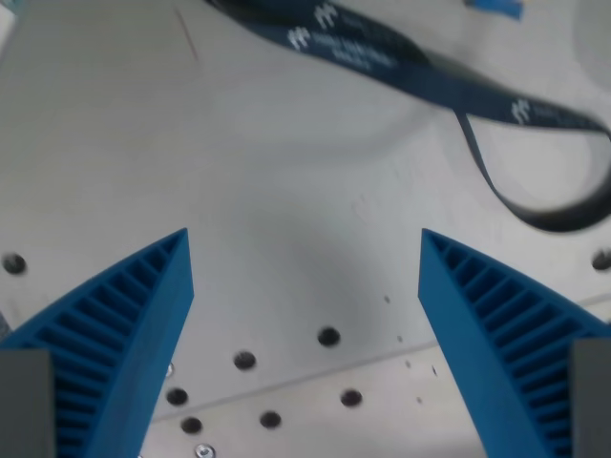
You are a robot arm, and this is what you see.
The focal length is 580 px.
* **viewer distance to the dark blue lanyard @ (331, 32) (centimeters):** 35.8
